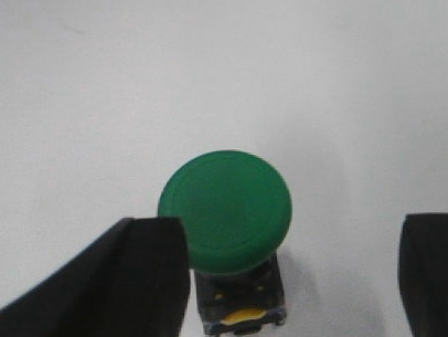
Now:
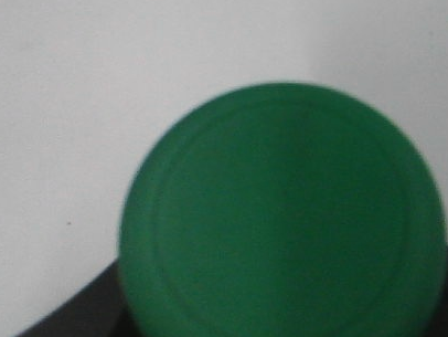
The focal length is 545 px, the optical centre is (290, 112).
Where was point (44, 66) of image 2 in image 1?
[90, 131]
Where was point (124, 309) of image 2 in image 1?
on the gripper
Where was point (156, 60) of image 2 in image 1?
[163, 124]
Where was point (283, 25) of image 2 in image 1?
[246, 99]
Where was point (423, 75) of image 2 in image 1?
[336, 128]
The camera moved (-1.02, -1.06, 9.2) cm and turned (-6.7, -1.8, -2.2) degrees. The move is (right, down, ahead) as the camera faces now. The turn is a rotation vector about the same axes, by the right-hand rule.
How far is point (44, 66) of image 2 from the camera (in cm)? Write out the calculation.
Same point in image 1: (90, 131)
Lens distortion: small
Corrected for the turn = (90, 131) rotated by (6.7, 1.8, 2.2) degrees = (109, 60)
Parallax in x = 109 - 44 = 65 px
Pixels from centre = 109 - 290 = -181 px
Depth = (focal length * move right - pixels from centre * move ahead) / parallax = (545 * (-1.02) - (-181) * 9.2) / 65 = (-555.9 - (-1665.2)) / 65 = 1109.3 / 65 = 17.1 cm
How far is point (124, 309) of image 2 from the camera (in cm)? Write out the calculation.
Same point in image 1: it moves with the camera, so can't triangulate
Depth by eye ≈ 7.6 cm
